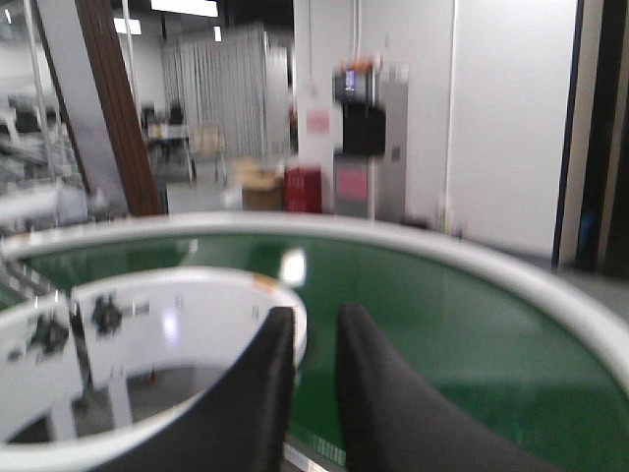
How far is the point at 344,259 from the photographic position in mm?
1299

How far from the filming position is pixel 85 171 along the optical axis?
89.91 inches

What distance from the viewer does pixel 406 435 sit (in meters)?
0.067

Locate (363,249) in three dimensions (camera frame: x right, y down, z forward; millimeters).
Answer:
(136, 84, 1367)

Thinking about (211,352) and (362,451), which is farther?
(211,352)

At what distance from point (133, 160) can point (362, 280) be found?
4.172 feet

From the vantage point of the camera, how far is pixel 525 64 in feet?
10.444

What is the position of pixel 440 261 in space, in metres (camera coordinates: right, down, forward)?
(0.328, 0.108, 1.267)

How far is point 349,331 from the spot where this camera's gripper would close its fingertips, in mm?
21

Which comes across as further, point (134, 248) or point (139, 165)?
point (139, 165)

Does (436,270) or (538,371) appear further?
(436,270)

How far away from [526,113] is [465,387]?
9.643 ft

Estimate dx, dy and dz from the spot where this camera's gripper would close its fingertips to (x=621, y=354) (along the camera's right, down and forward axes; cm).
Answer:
(45.0, 16.8, 59.8)

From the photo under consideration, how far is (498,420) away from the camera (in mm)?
660

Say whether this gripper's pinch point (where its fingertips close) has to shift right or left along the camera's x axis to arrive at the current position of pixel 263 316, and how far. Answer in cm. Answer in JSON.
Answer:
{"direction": "left", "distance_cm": 10.9}

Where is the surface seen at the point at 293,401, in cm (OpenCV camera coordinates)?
(-3.1, 26.7, 71.2)

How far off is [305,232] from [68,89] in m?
1.334

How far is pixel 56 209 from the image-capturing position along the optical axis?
1880 mm

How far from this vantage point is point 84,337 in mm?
1051

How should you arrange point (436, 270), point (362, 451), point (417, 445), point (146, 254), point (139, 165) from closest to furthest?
point (417, 445)
point (362, 451)
point (436, 270)
point (146, 254)
point (139, 165)

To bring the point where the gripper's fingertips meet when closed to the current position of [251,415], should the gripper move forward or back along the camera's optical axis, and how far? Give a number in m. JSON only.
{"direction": "back", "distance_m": 0.049}

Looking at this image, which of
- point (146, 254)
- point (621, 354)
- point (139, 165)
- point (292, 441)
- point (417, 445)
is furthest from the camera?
point (139, 165)

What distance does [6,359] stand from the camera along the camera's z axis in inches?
35.57

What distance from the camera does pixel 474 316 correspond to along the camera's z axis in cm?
95.4

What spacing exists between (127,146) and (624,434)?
73.71 inches

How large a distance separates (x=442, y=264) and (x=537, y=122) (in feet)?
7.911

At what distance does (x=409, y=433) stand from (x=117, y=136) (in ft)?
6.813
